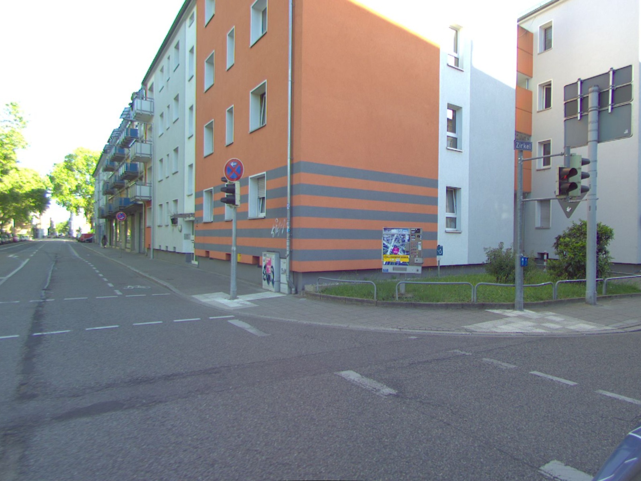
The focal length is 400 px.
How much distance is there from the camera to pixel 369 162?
38.2ft

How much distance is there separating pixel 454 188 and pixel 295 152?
662 centimetres

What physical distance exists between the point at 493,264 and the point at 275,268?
6.15m

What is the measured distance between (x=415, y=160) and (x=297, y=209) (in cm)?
454

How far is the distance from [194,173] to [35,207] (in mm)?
77143

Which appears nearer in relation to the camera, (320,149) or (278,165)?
(320,149)

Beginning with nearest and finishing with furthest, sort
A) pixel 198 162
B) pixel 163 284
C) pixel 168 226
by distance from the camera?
pixel 163 284
pixel 198 162
pixel 168 226

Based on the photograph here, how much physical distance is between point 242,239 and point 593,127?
1045cm

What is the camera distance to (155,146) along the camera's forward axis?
2613 centimetres

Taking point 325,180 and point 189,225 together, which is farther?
point 189,225

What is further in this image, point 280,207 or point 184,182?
point 184,182

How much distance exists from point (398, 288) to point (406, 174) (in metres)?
4.43

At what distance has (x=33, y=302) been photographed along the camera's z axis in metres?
9.09

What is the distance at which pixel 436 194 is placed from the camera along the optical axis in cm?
1328

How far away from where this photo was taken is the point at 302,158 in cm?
1043

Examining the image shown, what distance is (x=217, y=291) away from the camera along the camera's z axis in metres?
11.3

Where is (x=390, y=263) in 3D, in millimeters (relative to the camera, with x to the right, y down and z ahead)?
(1607, 516, 9205)

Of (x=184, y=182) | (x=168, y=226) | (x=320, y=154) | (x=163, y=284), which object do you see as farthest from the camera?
(x=168, y=226)

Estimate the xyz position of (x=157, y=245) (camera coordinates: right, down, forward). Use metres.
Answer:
(-10.40, 0.32, 25.46)

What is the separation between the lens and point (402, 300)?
29.3ft

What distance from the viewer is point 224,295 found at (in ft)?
34.8

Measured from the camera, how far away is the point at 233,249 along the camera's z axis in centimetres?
1440

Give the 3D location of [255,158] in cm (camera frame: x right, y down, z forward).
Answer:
(-210, -254, 1283)
